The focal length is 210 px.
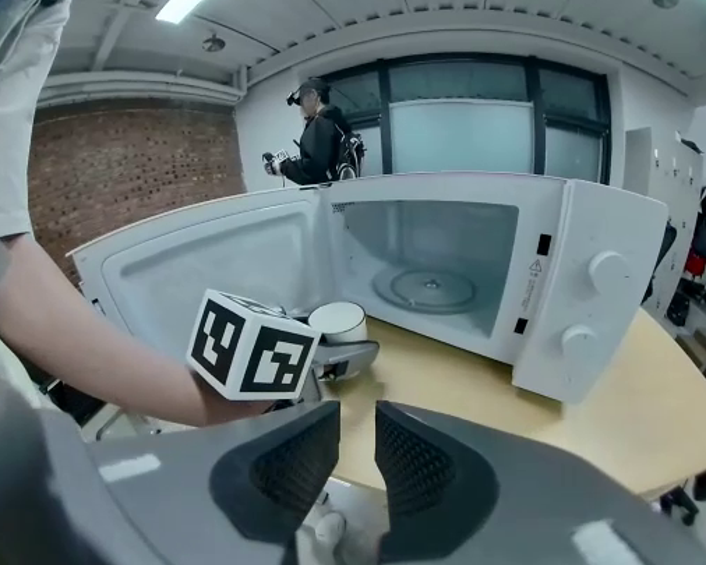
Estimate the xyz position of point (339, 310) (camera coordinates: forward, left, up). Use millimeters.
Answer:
(284, 18, -38)

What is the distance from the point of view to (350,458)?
0.592ft

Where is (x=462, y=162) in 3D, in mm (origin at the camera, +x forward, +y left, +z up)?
(1964, -1147, 1305)

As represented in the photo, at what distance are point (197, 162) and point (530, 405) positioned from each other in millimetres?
3358

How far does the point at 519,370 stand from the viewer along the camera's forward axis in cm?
20.3

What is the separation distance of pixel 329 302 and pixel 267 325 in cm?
27.6

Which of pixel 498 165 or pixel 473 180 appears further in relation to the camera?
pixel 498 165

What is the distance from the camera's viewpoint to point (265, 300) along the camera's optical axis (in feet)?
1.049

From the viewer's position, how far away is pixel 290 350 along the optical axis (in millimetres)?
152

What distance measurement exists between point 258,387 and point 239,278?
0.192m

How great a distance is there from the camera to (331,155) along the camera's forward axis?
3.902 ft

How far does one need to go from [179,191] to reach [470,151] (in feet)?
10.723

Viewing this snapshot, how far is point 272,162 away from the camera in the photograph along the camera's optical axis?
129.7 cm

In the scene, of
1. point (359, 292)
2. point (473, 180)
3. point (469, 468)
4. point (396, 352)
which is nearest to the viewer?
point (469, 468)

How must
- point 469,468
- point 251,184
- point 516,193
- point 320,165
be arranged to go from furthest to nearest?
point 251,184, point 320,165, point 516,193, point 469,468

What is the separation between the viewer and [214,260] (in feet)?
0.816

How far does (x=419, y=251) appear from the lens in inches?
22.21

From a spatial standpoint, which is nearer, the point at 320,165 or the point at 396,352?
the point at 396,352

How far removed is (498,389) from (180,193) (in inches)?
123.01

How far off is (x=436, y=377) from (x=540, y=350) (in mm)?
138

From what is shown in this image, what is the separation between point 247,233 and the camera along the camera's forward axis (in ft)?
0.906

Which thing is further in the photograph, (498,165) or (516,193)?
(498,165)

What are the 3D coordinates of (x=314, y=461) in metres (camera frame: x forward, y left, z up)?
(0.077, 0.019, -0.082)
